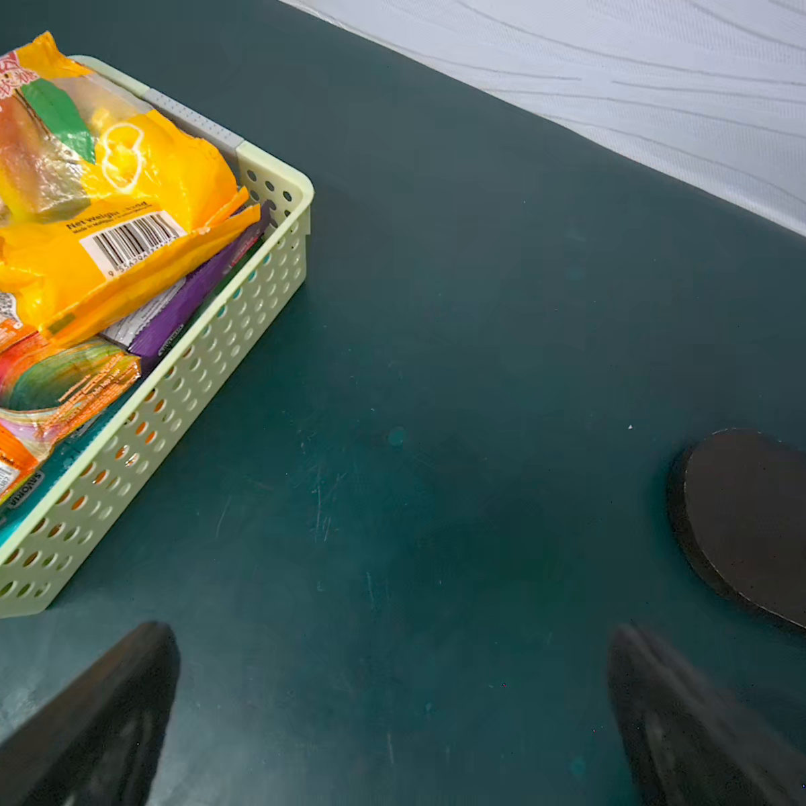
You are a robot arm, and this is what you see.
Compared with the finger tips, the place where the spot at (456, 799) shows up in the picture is lower.
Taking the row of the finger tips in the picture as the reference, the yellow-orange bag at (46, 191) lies above it.
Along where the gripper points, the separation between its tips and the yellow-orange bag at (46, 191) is 19.5 cm.
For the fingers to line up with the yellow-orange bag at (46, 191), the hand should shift 18.3 cm to the left.
